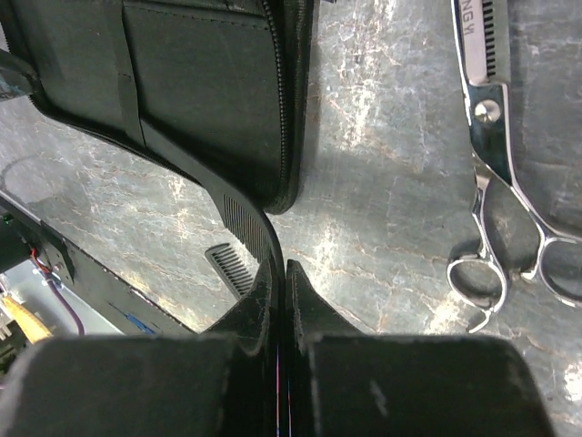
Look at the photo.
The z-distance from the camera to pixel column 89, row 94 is 8.8 inches.
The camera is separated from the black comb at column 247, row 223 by 6.5 inches.
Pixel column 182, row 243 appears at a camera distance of 10.5 inches.
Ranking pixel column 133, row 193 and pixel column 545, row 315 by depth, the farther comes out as pixel column 133, row 193.
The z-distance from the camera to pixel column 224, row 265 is 9.8 inches.
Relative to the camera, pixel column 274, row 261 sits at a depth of 5.6 inches.
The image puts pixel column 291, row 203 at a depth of 6.9 inches.
